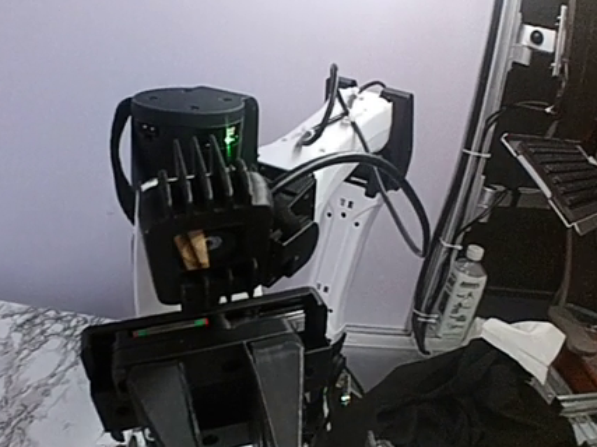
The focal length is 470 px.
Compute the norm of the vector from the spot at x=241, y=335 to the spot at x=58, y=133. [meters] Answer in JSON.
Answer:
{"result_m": 0.644}
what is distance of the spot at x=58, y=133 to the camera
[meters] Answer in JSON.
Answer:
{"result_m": 0.674}
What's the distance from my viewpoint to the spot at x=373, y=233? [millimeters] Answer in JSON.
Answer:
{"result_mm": 801}
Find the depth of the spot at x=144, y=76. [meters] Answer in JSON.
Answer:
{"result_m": 0.656}
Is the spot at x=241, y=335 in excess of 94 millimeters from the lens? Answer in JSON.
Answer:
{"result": true}
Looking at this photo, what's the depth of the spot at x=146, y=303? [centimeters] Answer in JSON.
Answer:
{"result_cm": 23.4}
